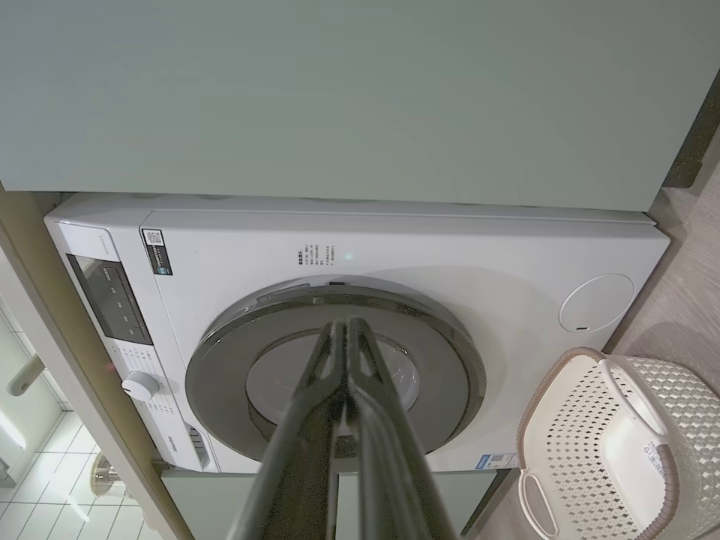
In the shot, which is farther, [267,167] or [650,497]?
[650,497]

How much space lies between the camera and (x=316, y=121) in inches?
15.32

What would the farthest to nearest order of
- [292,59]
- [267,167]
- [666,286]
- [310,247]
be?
[666,286] > [310,247] > [267,167] > [292,59]

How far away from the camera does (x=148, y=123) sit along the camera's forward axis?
0.378 meters

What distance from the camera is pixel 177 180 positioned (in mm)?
413

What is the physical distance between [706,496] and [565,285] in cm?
27.6

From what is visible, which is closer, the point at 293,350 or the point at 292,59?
the point at 292,59

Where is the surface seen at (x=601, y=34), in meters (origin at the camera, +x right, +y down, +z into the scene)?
(0.242, -0.237, 0.366)

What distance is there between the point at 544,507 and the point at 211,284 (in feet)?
2.042

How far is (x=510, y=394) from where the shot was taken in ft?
2.236

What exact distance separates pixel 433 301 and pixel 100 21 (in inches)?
19.41

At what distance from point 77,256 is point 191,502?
27.26 inches

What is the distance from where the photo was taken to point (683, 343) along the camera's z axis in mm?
515

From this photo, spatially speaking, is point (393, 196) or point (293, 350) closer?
point (393, 196)

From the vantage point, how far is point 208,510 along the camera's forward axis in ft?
2.876

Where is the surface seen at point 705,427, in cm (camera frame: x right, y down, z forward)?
(38.3, 17.5, 40.4)

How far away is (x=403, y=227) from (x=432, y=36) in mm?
209

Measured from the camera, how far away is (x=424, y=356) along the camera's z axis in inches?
22.08

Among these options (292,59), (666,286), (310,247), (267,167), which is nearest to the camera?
(292,59)

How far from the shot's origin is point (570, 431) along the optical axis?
64.2 centimetres

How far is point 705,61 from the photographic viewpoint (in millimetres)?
388

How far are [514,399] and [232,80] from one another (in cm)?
68.5

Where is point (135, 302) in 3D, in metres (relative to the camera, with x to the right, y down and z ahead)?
(-0.325, 0.048, 0.512)
